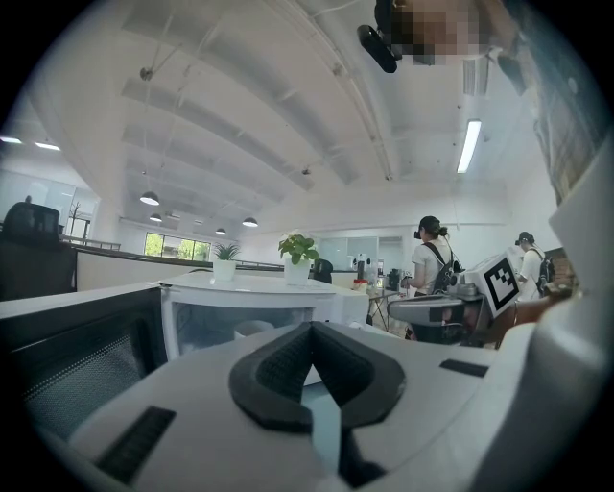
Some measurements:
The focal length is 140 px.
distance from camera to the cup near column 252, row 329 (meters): 0.33
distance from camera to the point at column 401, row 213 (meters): 3.11
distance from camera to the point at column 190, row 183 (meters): 3.48
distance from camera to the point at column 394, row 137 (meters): 2.05
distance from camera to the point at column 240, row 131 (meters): 2.37
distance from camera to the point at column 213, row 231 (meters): 5.08
